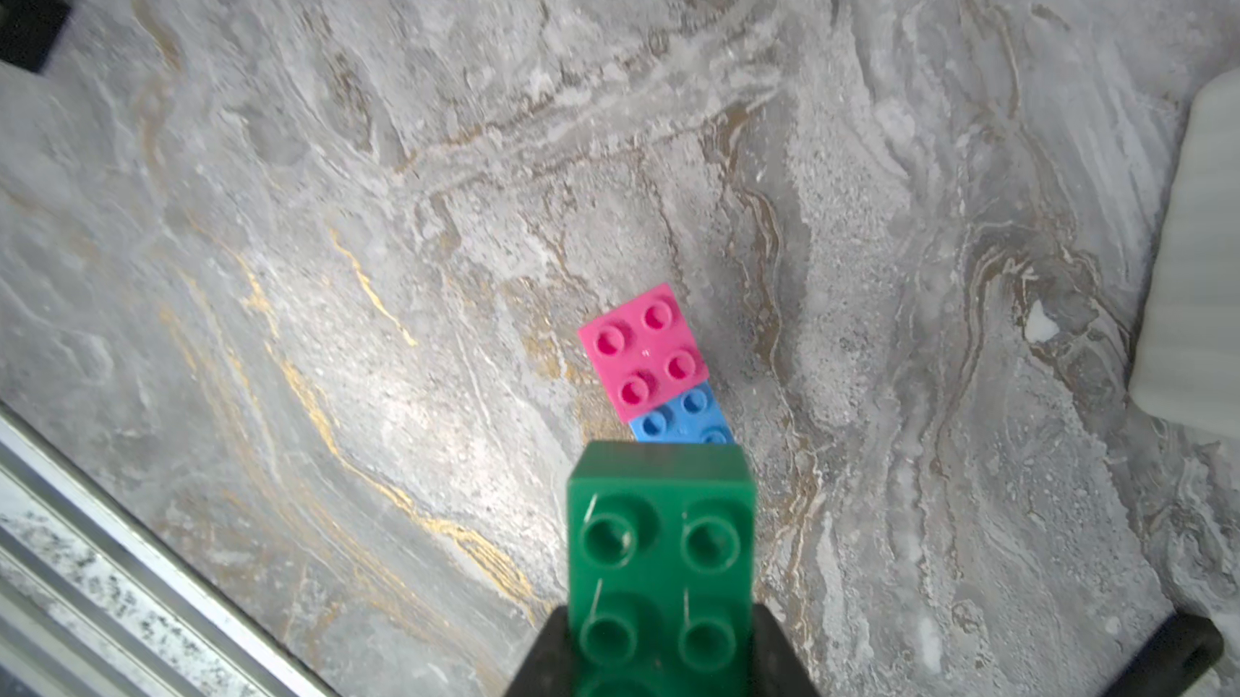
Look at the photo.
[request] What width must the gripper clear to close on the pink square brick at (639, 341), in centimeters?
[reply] Around 3.2 cm, I'd say.
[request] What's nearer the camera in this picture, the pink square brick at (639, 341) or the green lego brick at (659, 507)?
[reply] The green lego brick.
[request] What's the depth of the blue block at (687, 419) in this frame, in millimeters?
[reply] The depth is 166 mm.
